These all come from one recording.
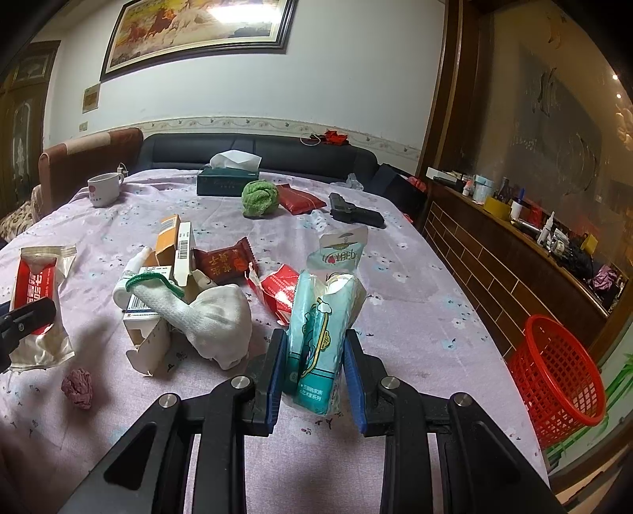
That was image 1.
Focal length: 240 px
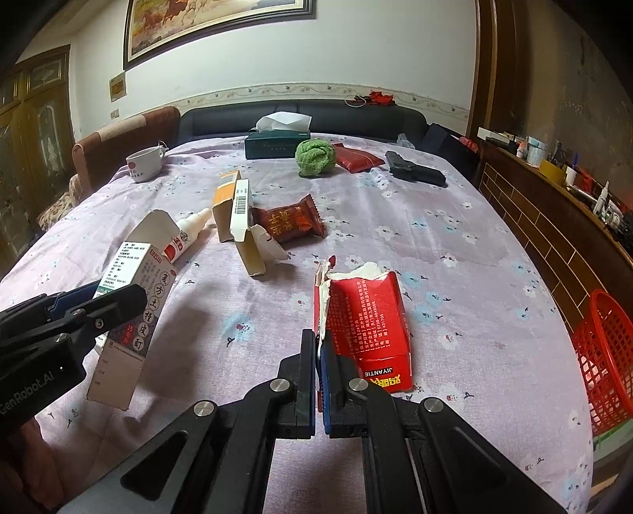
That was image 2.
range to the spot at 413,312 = 185mm
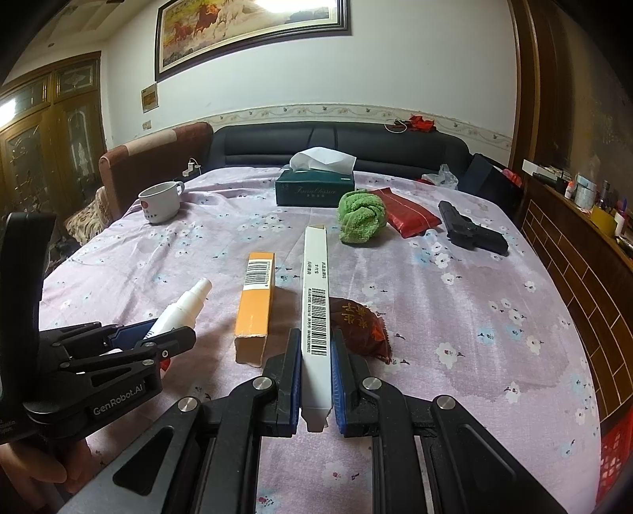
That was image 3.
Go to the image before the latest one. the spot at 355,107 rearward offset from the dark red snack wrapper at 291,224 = 1014mm
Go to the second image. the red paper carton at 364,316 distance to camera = 146mm
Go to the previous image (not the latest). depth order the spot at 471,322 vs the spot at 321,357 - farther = The spot at 471,322
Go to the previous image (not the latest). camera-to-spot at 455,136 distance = 1083mm
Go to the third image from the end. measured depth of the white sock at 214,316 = 153mm
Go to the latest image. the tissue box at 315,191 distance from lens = 419mm
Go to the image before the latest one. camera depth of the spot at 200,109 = 1415mm
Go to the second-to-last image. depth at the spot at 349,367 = 93mm
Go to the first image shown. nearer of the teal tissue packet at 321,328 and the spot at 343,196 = The teal tissue packet at 321,328
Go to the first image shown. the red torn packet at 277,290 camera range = 236mm
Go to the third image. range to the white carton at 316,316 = 118mm
